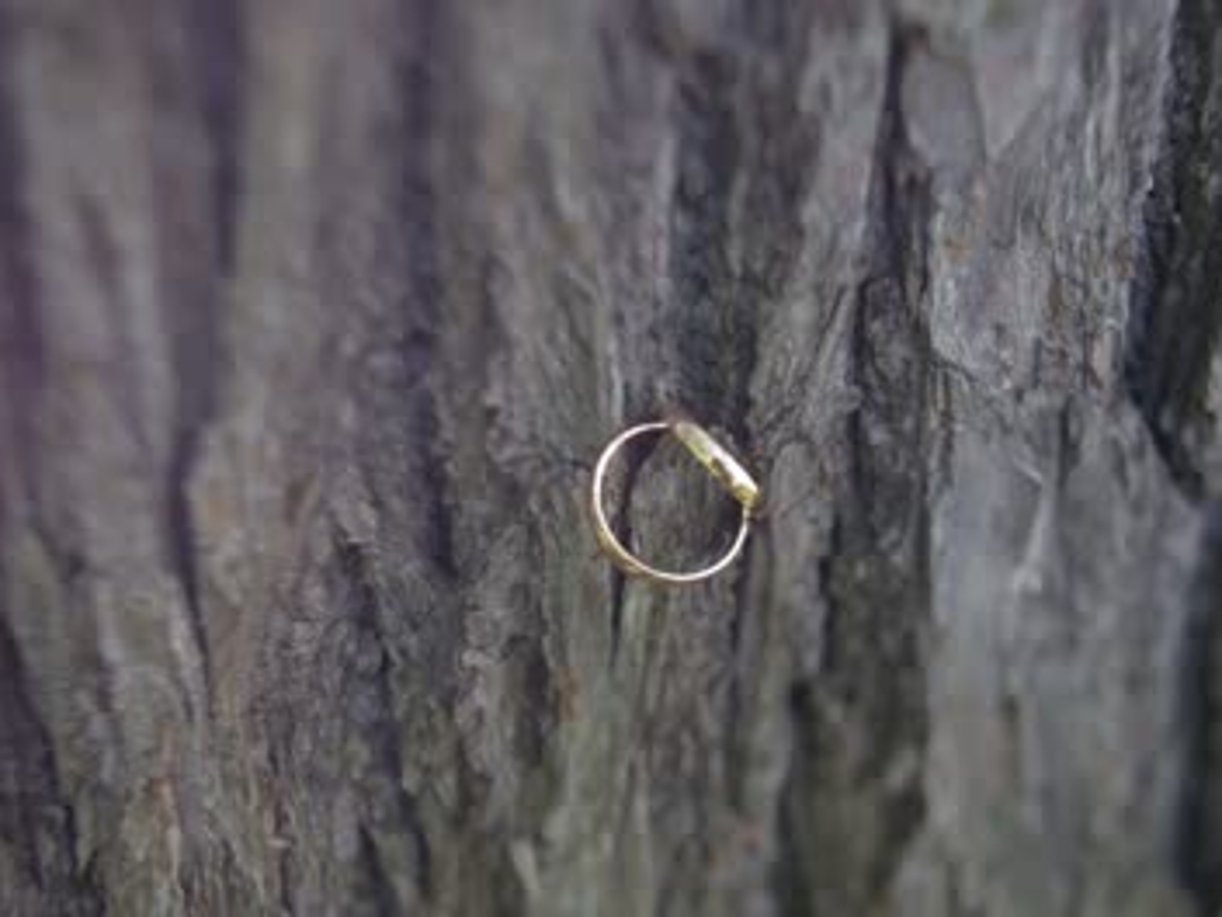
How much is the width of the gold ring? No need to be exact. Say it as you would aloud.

two centimetres

